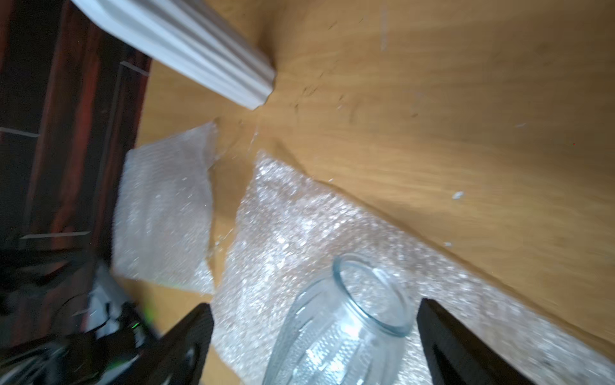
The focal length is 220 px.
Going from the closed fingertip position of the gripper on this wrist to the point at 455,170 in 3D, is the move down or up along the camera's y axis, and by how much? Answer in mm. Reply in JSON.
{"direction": "up", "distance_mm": 69}

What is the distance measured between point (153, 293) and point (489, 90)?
2.165 ft

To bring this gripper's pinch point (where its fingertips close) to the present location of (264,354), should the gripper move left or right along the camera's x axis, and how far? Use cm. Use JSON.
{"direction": "left", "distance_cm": 6.5}

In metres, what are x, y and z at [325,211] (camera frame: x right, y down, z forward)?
(0.020, 0.024, 0.277)

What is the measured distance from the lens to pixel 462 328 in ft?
0.254

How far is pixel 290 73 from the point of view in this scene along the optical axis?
329 millimetres

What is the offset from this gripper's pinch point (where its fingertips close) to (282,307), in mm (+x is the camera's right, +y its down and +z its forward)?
(-39, 100, 202)

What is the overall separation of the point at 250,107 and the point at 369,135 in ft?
0.681

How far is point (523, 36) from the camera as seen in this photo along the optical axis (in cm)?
19.3

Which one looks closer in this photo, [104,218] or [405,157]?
[405,157]

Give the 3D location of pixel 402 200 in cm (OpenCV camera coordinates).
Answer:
(10.0, 0.9, 23.2)

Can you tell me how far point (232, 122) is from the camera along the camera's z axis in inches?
15.26

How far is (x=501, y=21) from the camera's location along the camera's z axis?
0.202 meters

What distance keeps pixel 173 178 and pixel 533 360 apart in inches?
22.78

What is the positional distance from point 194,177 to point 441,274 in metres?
0.432

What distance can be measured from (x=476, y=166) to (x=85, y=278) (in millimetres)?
975

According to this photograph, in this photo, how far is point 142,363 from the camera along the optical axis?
6.5 cm

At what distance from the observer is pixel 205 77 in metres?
0.278

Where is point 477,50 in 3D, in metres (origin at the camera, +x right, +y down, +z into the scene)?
(0.163, -0.128, 0.210)

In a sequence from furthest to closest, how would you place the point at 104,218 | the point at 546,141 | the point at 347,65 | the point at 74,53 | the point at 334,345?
1. the point at 104,218
2. the point at 74,53
3. the point at 347,65
4. the point at 334,345
5. the point at 546,141

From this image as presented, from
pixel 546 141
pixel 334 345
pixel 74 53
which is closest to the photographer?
pixel 546 141

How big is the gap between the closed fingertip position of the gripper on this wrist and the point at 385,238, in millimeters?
164

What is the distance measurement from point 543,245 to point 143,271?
26.83 inches

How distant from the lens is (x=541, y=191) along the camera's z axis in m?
0.178

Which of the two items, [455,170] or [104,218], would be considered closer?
[455,170]

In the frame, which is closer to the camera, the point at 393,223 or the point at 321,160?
the point at 393,223

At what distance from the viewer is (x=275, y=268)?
0.309 m
